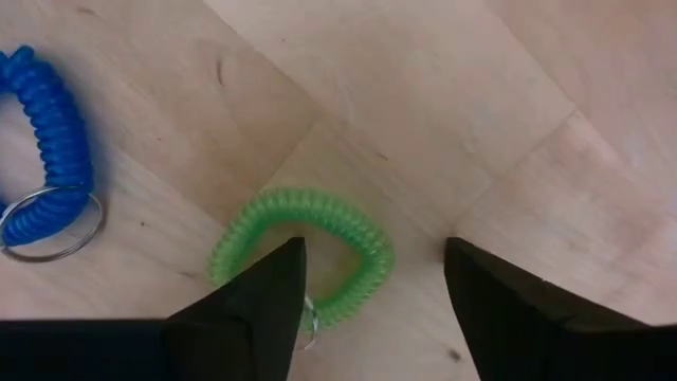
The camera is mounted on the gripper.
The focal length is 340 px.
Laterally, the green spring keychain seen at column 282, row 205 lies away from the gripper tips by 2.7 centimetres to the left.
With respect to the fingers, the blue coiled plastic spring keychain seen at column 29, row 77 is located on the left.
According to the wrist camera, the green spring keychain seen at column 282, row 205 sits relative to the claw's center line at 1.7 centimetres up.
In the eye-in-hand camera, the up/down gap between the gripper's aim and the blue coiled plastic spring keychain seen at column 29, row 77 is 5.3 centimetres up.
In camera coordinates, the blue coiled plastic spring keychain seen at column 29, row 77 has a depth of 8.5 centimetres.
